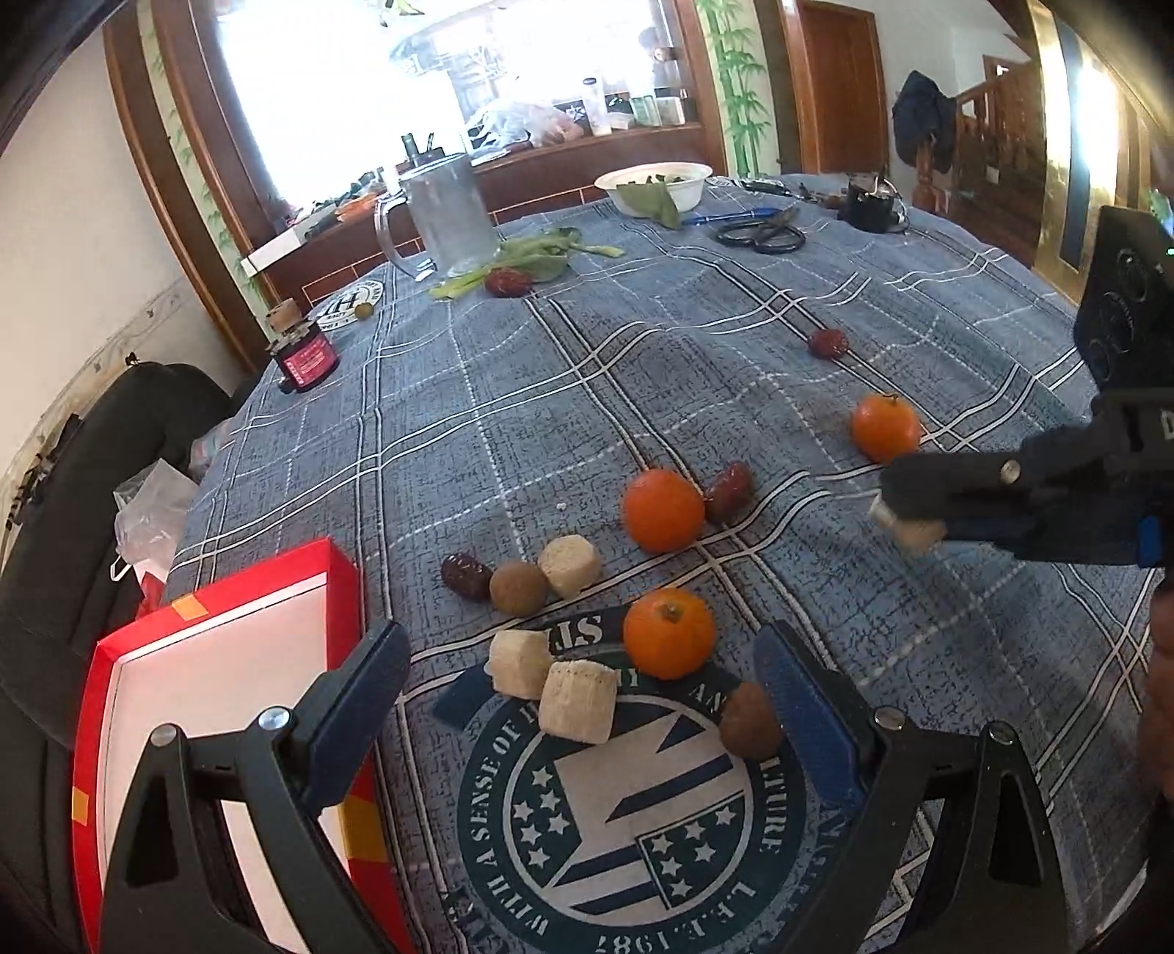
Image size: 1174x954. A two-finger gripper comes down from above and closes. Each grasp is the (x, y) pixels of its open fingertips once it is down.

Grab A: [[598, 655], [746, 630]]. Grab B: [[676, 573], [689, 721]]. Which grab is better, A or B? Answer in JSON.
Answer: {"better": "B", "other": "blocked"}

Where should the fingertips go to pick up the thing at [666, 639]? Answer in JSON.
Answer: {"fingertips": [[665, 571], [677, 727]]}

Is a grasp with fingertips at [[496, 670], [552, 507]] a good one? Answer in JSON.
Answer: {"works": true}

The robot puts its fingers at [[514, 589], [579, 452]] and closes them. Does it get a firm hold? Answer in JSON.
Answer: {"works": false, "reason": "finger_hits_object"}

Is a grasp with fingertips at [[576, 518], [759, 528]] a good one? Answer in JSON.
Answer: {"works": true}

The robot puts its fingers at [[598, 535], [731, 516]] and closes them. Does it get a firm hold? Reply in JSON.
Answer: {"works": true}

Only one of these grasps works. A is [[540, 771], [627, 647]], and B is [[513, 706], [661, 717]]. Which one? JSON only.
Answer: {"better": "B", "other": "blocked"}

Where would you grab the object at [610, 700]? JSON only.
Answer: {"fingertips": [[524, 703], [650, 710]]}

